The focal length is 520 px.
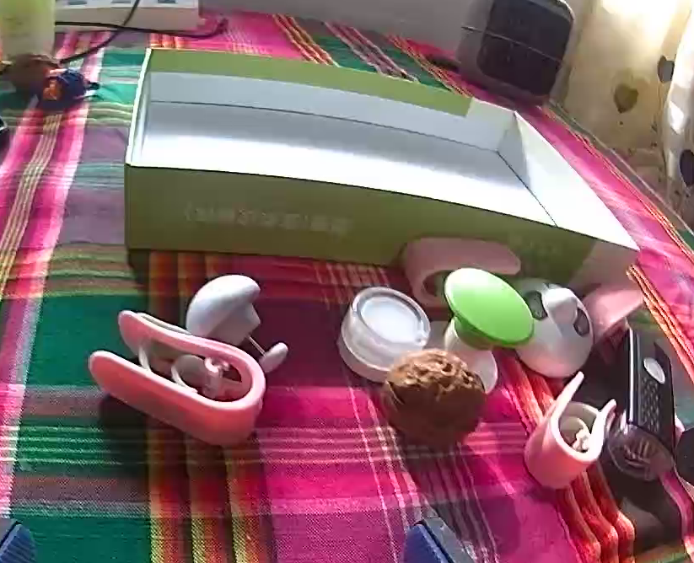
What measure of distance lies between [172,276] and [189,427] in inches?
2.59

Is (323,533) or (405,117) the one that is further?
(405,117)

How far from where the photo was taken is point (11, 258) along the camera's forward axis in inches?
6.37

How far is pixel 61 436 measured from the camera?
0.390ft

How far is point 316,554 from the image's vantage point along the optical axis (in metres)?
0.12

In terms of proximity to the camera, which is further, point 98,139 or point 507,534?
point 98,139

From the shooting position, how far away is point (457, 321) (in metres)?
0.17

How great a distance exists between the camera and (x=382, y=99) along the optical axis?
313 millimetres

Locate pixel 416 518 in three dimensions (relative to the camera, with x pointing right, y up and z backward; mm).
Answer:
(22, -64, -134)

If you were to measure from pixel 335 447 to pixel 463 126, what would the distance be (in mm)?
262

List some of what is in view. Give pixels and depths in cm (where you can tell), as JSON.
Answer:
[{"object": "white plug", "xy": [223, 309], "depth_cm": 14.2}, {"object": "open green box", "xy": [303, 217], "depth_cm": 18.6}, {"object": "green-topped white knob", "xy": [486, 309], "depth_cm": 16.4}, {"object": "power strip", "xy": [67, 14], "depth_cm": 37.6}, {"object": "brown walnut", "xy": [434, 394], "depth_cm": 13.8}, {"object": "clear round jar", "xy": [385, 330]}]

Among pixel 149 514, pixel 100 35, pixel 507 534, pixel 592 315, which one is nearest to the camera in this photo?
pixel 149 514

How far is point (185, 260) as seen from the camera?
183mm

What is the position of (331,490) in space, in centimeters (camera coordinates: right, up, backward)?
(-0.3, -5.6, -13.3)

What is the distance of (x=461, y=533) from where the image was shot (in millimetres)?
134

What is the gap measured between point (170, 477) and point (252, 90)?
237 mm

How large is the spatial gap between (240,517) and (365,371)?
6.3 cm

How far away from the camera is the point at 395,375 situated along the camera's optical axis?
0.473 ft
